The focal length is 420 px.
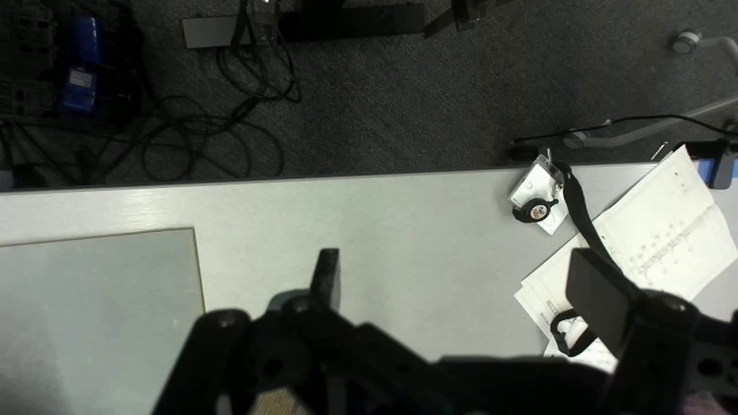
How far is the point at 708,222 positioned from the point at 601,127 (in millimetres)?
773

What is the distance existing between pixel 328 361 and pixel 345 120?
1202 millimetres

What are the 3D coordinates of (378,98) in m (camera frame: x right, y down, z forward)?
(0.026, -0.329, 1.262)

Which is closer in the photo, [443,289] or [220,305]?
[220,305]

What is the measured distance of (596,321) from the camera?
5.47 inches

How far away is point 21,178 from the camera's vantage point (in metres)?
1.137

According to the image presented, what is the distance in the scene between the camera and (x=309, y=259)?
19.54 inches

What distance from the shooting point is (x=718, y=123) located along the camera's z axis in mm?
1182

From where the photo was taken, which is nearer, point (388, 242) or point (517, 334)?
point (388, 242)

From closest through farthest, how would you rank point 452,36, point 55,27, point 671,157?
point 671,157
point 55,27
point 452,36

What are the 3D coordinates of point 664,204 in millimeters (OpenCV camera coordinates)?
(405, -5, 582)

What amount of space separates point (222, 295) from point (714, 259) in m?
0.686

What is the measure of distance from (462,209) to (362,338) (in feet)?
1.464

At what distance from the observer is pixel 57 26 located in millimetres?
962

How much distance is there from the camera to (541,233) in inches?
21.79

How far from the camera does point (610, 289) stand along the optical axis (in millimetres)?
130

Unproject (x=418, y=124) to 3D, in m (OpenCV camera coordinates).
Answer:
(0.149, -0.258, 1.300)

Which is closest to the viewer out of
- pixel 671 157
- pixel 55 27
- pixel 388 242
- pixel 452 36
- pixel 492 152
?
pixel 388 242

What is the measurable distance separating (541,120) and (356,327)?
1426mm

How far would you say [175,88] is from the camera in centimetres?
115.8

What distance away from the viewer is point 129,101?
1.117 m

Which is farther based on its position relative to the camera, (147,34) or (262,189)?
(147,34)

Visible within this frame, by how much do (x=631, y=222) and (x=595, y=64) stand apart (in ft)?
3.294
